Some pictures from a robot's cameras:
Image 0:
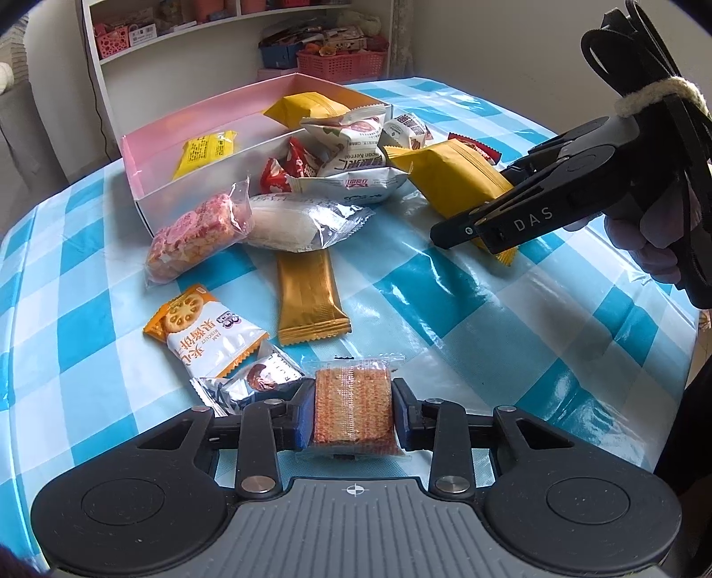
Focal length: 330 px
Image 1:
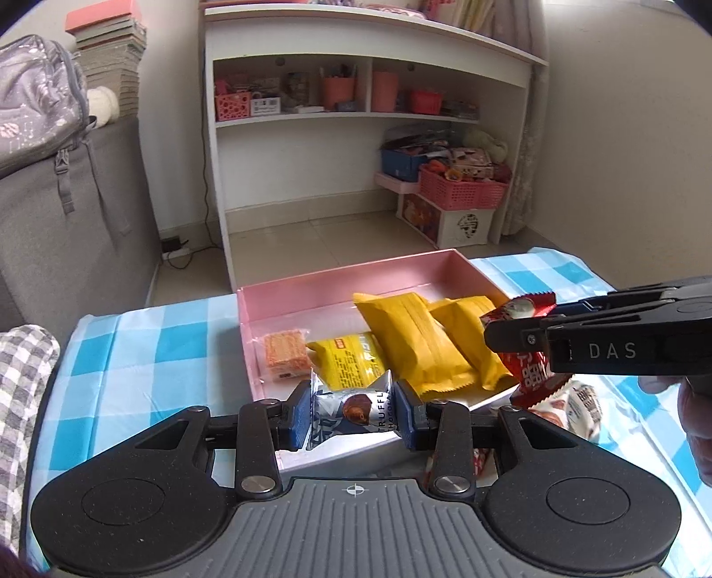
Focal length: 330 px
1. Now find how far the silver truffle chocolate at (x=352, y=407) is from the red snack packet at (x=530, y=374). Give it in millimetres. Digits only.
102
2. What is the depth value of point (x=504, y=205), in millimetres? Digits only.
1084
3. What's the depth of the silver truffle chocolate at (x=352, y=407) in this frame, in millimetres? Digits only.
134
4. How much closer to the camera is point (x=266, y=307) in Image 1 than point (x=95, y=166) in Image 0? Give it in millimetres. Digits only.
512
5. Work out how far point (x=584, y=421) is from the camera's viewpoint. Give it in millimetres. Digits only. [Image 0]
146
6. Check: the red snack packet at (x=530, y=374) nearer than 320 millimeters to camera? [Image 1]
yes
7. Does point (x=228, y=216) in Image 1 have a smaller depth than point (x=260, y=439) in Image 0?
no
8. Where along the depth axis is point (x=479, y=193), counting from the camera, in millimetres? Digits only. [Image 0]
206
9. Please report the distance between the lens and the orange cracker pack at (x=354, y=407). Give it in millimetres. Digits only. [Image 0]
132
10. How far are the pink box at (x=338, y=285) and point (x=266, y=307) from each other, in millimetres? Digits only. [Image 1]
79
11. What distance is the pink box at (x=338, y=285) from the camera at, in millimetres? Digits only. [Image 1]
349
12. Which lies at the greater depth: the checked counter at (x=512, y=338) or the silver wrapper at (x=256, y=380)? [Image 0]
checked counter
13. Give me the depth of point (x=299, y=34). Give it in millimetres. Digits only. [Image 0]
901
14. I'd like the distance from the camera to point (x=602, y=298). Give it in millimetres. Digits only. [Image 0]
199
